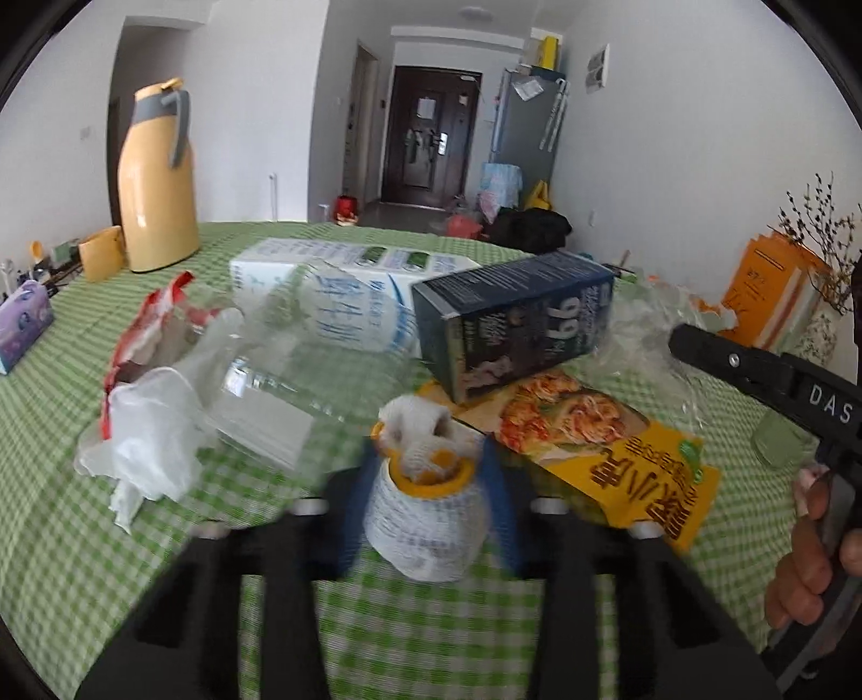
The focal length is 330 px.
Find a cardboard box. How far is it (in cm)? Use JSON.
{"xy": [498, 324], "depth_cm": 18.0}
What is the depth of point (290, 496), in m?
0.153
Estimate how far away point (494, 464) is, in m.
0.097
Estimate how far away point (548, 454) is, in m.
0.168
